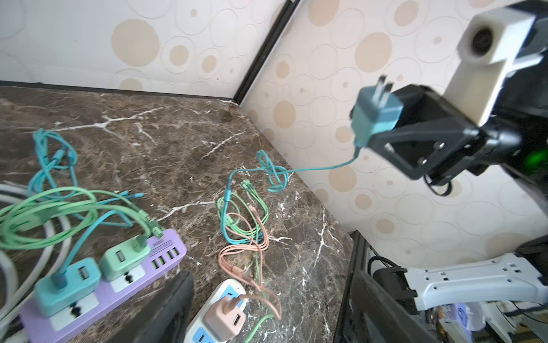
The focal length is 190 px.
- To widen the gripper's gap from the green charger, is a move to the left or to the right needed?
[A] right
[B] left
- A
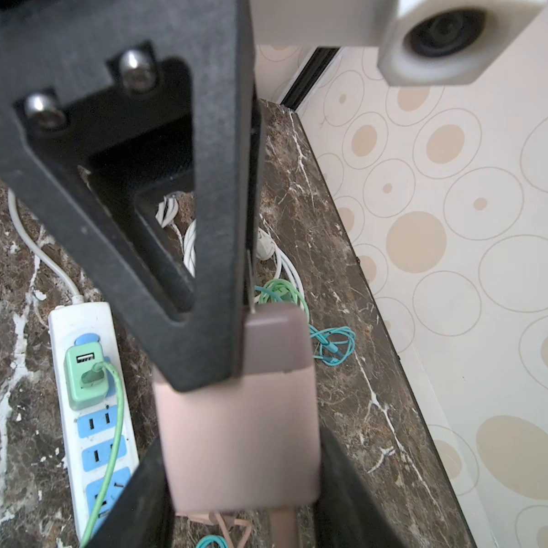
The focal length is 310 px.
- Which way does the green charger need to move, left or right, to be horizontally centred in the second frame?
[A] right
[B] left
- A
